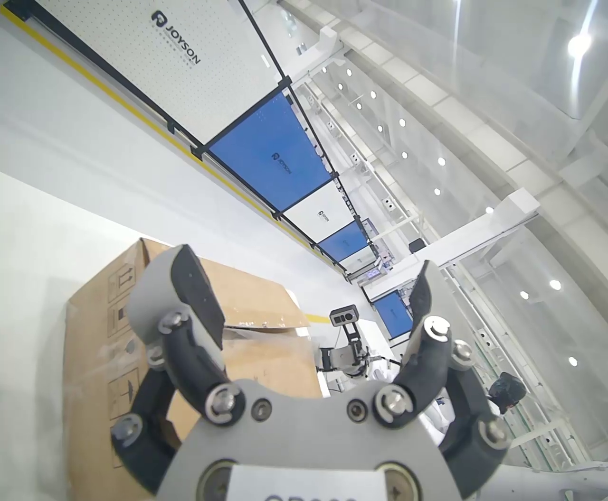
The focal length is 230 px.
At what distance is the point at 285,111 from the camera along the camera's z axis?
7.412 ft

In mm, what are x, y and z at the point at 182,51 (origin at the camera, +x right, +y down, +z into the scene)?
(-954, -1478, 1582)

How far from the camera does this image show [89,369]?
0.215 metres

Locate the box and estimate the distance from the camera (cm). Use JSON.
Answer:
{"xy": [100, 331], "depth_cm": 22.5}

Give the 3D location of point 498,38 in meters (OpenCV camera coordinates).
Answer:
(3.140, -3.545, 3.302)

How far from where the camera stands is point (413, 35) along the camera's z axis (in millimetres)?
4624

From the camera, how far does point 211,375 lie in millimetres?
66

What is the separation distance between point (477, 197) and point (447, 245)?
51.41 inches

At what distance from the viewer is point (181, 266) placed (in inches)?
3.62

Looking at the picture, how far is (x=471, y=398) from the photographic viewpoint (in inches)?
2.61

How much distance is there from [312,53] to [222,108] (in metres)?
5.381

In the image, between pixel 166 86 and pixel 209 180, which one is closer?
pixel 166 86

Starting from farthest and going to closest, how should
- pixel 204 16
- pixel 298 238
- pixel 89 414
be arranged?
pixel 298 238, pixel 204 16, pixel 89 414

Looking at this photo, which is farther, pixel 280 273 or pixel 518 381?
pixel 280 273

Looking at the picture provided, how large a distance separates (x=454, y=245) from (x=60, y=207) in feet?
19.476

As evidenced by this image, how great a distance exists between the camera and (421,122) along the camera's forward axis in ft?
18.225

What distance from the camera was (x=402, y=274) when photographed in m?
5.866

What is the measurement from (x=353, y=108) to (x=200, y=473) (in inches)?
324.06
